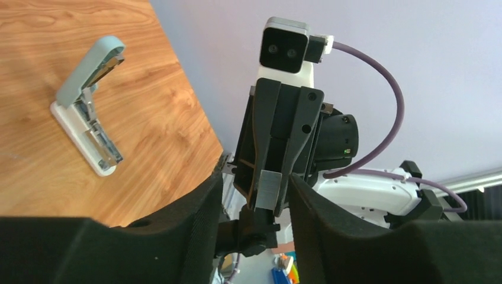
**Question:** How far is it, along the gripper's heading, from the fingertips to the stapler?
**Answer:** Approximately 131 mm

**Question:** is the gripper right of the stapler
Yes or no?
**Answer:** Yes

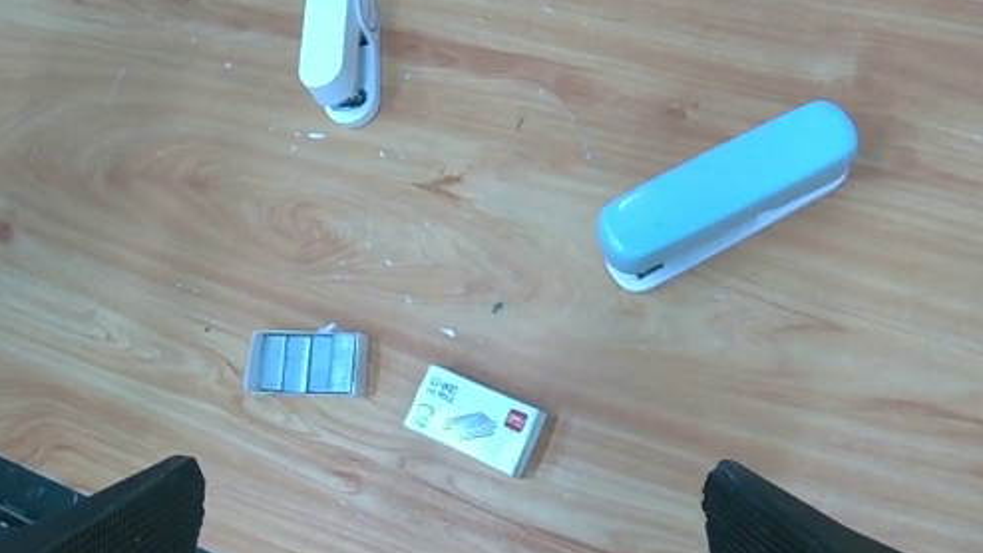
**Question:** How far is it, along the gripper's heading, from the fingertips to the white stapler near (x=341, y=16)?
**Answer:** Approximately 295 mm

**Question:** is the gripper right of the white stapler near (x=341, y=16)
Yes or no?
**Answer:** Yes

